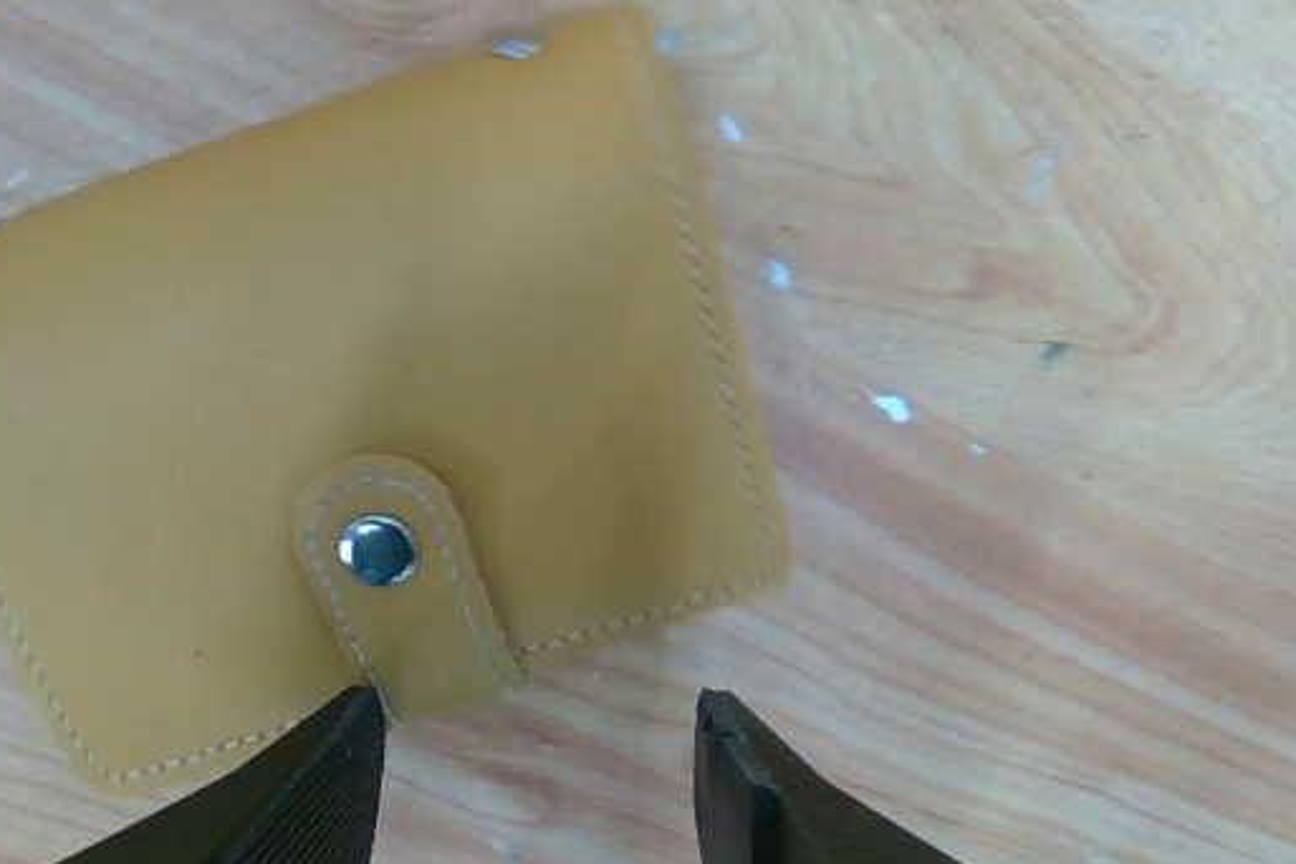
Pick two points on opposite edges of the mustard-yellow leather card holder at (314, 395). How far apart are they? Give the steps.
Actual size ≈ 7.8 cm
Opposite edges: (237, 136), (440, 710)
Apparent size = sqrt((440 - 237)^2 + (710 - 136)^2) = 609 px
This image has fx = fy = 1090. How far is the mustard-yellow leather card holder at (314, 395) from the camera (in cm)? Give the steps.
Distance = focal length * actual size / apparent size = 1090 * 7.8 / 609 = 14.0 cm
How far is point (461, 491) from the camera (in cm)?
14.4
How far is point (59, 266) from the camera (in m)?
0.132
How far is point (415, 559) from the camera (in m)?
0.141
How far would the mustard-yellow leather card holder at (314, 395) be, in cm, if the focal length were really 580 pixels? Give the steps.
Distance = focal length * actual size / apparent size = 580 * 7.8 / 609 = 7.4 cm
